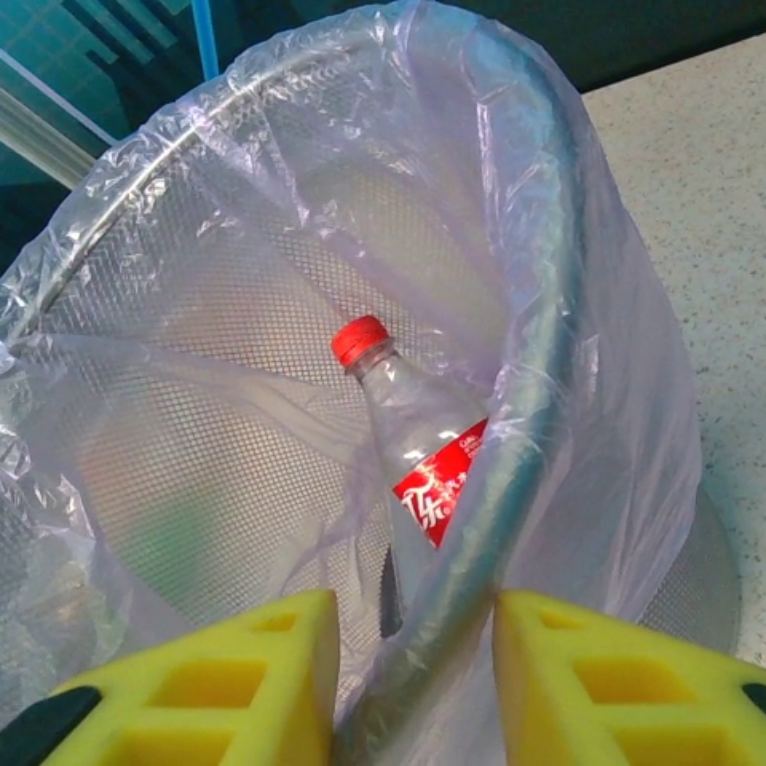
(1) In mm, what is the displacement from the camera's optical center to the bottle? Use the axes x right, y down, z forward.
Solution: (11, 18, 323)
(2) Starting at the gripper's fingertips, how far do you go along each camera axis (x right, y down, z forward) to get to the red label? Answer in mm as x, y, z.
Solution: (10, 15, 211)
